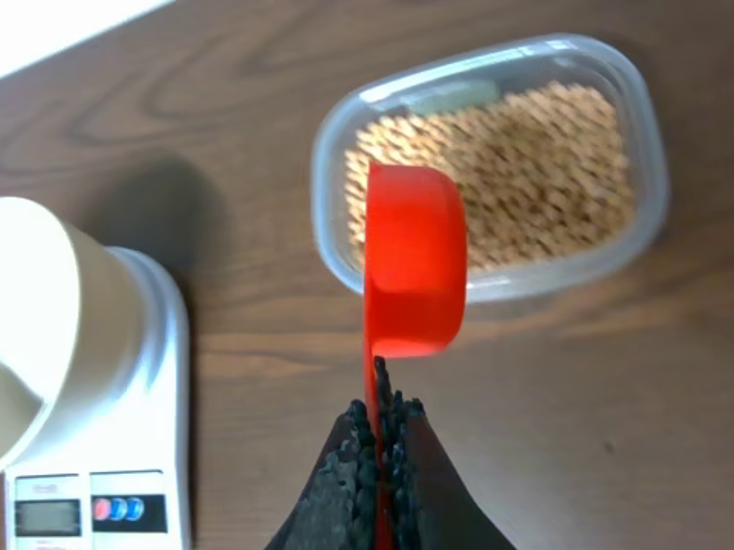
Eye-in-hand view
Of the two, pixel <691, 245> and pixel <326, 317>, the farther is pixel <326, 317>.
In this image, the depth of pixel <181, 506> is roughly 313 millimetres.
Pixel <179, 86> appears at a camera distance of 421 millimetres.
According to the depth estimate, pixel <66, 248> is 275 millimetres from the camera.
